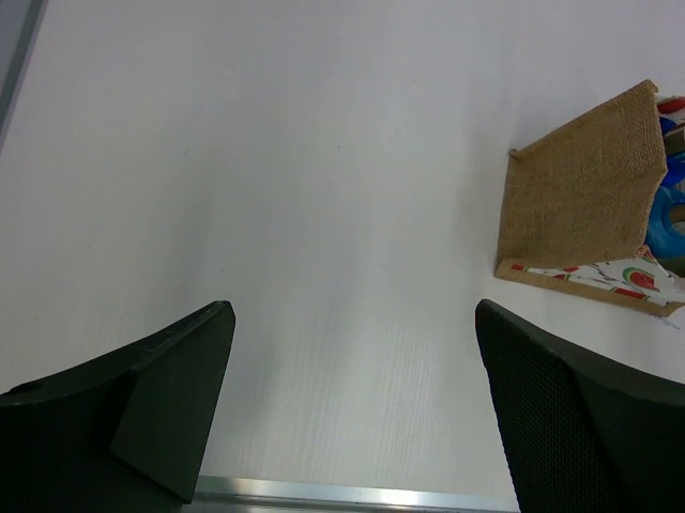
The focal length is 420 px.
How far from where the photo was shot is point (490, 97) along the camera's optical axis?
17.50 inches

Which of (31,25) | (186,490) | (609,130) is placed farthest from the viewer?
(31,25)

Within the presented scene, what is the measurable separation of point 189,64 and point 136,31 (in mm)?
53

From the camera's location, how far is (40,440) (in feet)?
0.199

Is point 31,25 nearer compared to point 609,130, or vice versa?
point 609,130

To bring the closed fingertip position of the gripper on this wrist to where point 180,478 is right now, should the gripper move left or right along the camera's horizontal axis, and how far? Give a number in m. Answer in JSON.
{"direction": "left", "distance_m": 0.044}

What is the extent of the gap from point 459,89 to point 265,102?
0.665 feet

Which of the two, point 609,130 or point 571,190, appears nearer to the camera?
point 609,130

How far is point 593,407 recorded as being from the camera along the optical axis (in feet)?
0.246

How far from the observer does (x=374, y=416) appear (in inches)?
14.63

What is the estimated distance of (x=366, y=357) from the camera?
37.7 centimetres

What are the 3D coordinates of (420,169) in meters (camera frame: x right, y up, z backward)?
(0.071, 0.087, -0.414)

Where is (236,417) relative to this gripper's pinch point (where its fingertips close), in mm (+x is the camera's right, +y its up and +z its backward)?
(-94, -113, -195)

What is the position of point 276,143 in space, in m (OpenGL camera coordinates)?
(-0.065, 0.104, -0.382)

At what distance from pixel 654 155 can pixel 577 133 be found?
2.81 inches

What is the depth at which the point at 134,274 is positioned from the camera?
339 mm

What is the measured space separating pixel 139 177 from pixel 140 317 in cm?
11.7

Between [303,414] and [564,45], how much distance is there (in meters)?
0.493

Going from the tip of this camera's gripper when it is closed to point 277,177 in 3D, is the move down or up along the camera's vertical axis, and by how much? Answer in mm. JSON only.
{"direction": "up", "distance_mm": 91}

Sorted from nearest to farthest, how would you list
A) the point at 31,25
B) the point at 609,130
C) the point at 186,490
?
the point at 186,490 → the point at 609,130 → the point at 31,25

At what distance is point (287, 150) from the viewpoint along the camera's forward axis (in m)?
0.383

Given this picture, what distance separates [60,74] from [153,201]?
13.1cm

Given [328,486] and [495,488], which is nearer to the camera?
[328,486]

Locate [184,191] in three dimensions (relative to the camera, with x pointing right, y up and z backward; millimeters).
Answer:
(-140, 56, -357)

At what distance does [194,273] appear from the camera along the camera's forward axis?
350 millimetres

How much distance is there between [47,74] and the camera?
0.343 m

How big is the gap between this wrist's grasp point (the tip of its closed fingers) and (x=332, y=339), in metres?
0.229
